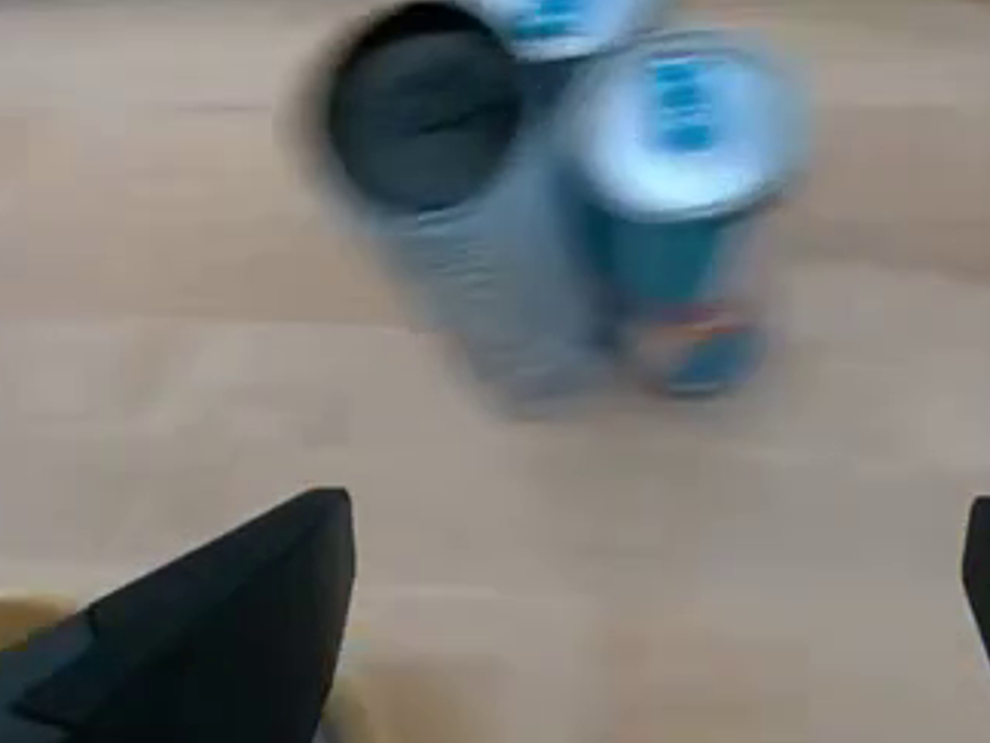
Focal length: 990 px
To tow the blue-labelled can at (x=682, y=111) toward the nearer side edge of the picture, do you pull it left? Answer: no
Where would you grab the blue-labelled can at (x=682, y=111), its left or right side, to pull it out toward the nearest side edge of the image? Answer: right
